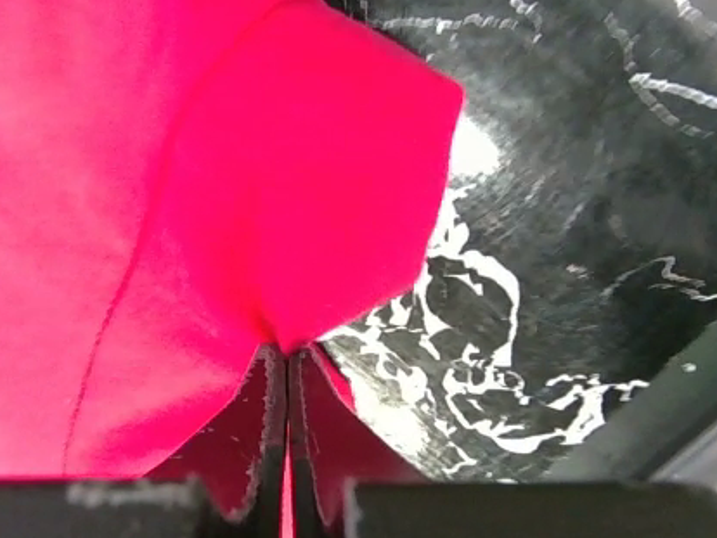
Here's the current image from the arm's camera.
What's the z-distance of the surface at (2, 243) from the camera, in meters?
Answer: About 0.178 m from the camera.
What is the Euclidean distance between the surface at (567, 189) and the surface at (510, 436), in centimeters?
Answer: Estimated: 7.8 cm.
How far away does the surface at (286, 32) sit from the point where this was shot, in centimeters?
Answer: Looks like 16.1 cm.
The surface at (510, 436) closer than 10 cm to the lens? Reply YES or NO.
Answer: NO
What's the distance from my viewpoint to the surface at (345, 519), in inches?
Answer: It's roughly 1.5 in from the lens.
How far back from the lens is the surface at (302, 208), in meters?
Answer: Its depth is about 0.168 m.
